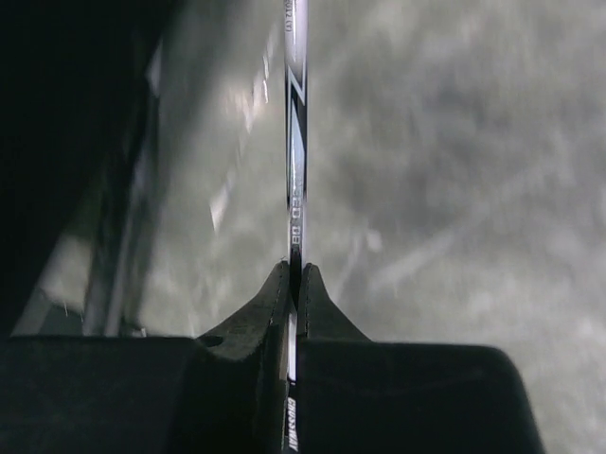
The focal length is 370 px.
Is pixel column 48, row 315 more distant from the camera than 430 mm? Reply YES or NO. NO
What's the depth to pixel column 167, row 392? (Unit: millimeters) No need to be exact. 31
Measure the straight-line distance from pixel column 147, row 237 to pixel column 48, row 315. (Unit: millimeters) No need to be exact. 108
Any idea how far pixel column 347, row 336 is from pixel column 167, row 392? (Unit: millimeters) No need to be exact. 54
Quick one: depth of pixel column 524, row 58? (Unit: millimeters) No need to be exact. 156
which one closer to camera, pixel column 199, row 163 or pixel column 347, row 336? pixel column 347, row 336
Depth estimate for pixel column 403, row 267, please. (Unit: millimeters) No need to be exact. 213
Distance from camera to pixel column 147, row 237: does it exceed 90 mm? Reply YES or NO. YES
